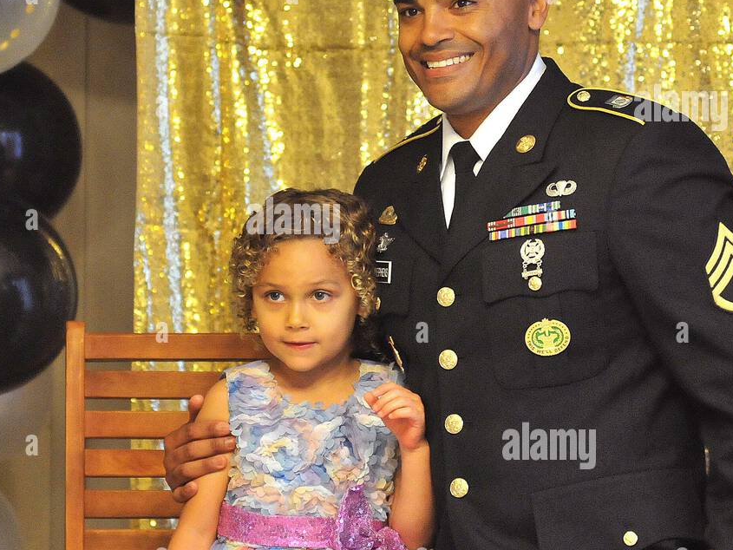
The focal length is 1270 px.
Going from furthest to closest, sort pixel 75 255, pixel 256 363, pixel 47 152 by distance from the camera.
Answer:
1. pixel 75 255
2. pixel 47 152
3. pixel 256 363

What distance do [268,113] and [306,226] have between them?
0.88 meters

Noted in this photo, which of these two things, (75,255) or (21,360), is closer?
(21,360)

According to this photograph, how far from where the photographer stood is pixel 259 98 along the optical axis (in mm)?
2688

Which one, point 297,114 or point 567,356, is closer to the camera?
point 567,356

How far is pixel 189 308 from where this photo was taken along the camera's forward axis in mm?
2650

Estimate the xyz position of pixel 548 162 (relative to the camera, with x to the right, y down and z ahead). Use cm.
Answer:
(25, -15, 176)

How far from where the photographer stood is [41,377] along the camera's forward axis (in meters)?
2.80

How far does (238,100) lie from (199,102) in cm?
8

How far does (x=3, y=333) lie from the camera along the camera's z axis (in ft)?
7.44

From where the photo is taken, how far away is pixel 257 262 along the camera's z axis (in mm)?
1860

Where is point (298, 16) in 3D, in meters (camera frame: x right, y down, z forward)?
(-0.14, -0.55, 2.68)

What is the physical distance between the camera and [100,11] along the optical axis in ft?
8.71

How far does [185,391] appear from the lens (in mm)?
2220

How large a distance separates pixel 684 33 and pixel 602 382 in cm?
119

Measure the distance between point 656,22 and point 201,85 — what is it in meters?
0.95

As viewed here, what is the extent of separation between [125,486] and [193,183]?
2.33 feet

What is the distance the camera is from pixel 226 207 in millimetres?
2664

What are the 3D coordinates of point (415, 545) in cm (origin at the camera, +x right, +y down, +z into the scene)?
(7, 40, 187)

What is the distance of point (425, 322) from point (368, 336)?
0.44 feet

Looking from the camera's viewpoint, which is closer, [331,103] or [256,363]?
[256,363]

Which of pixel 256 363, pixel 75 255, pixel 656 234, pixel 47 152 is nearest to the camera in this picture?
pixel 656 234

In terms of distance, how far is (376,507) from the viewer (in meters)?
1.88
